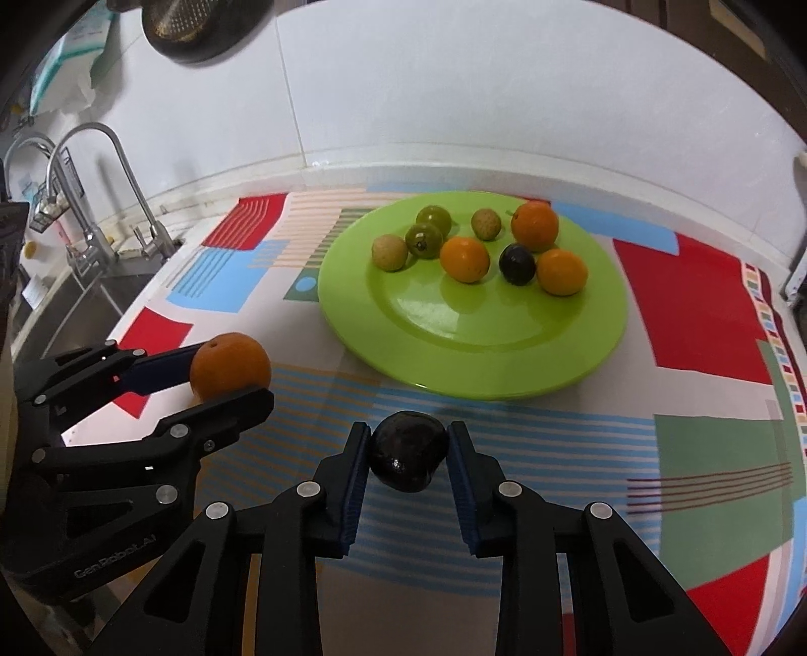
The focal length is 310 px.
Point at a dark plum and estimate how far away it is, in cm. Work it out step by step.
Position in the image: (517, 263)
Edges: (502, 250), (532, 280)
Apparent span = √((532 - 502)² + (280 - 250)²) = 42 px
Real span ≈ 2.8 cm
Depth = focal length · real span / apparent span = 310 · 2.8 / 42 = 20.7 cm
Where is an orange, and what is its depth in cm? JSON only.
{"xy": [229, 364], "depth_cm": 11.3}
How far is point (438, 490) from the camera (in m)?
0.135
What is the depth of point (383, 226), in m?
0.249
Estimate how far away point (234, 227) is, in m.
0.307
